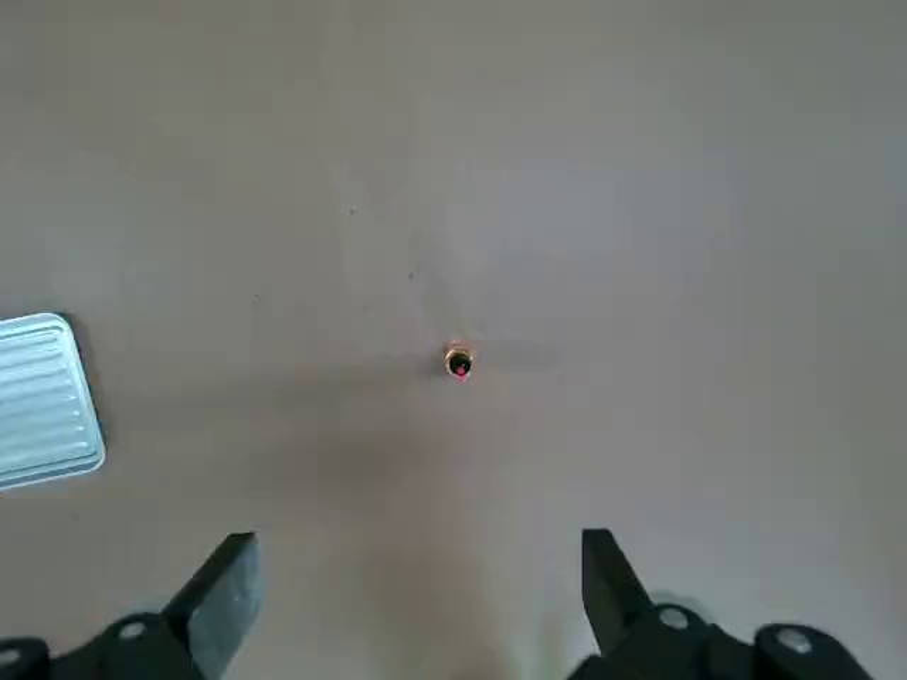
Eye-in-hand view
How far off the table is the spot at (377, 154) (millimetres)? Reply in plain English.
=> Measured up from the table, the spot at (377, 154) is at 0 millimetres.
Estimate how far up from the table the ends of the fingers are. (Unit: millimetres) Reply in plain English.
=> The tool tip's height over the table is 511 millimetres.
